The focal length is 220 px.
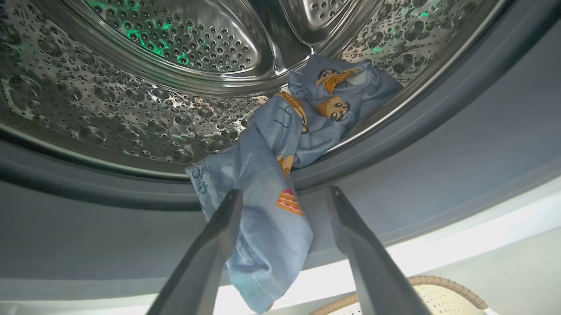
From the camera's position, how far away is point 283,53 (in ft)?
1.31

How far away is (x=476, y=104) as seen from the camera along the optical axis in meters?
0.12

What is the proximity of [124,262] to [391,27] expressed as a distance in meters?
0.38

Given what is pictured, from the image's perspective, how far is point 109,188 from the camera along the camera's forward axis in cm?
14.9

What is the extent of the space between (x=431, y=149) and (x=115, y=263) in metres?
0.20

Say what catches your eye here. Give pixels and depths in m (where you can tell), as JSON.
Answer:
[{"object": "blue bear-print garment", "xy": [271, 175]}, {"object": "grey gasket", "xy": [438, 131], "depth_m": 0.133}, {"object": "steel drum", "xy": [132, 88]}]

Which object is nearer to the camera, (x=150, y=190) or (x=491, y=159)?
(x=491, y=159)

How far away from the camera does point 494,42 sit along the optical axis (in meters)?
0.11

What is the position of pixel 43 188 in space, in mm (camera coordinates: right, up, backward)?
(-145, -24, -125)

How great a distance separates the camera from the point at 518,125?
0.10 meters

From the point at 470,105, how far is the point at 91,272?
233 mm

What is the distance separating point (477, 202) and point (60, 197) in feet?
0.78

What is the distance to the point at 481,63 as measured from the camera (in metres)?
0.12

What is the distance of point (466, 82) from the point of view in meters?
0.12

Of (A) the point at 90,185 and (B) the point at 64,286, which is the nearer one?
(B) the point at 64,286

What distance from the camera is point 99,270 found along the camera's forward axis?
11.4 cm

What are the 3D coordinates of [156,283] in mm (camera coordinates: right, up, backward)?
(-73, -80, -126)
